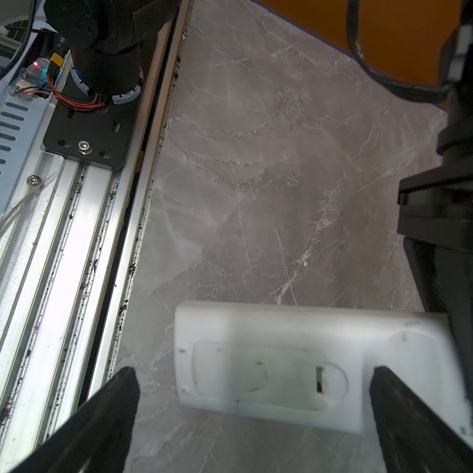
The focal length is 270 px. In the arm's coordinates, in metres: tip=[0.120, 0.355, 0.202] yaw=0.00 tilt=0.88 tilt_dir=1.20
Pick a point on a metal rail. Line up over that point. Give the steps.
Metal rail: pixel (85, 245)
Going straight down, the gripper lands at: (237, 372)
Error right in the picture ≈ -0.091 m
Error up in the picture ≈ 0.086 m
Picture right, in the arm's axes = (cos(yaw), sin(yaw)) = (cos(0.00), sin(0.00)) = (1.000, 0.000)
Picture up, in the arm's axes = (-sin(yaw), cos(yaw)) = (0.000, 1.000)
Move = error right × picture right + error up × picture up = -0.091 × (1.000, 0.000) + 0.086 × (0.000, 1.000) = (-0.091, 0.086) m
Goal = tip + move = (0.120, 0.355) + (-0.091, 0.086) = (0.029, 0.441) m
Length of the move = √((-0.091)² + 0.086²) = 0.125 m
Lined up before moving (within 0.02 m)? 0.125 ≥ 0.02, so no
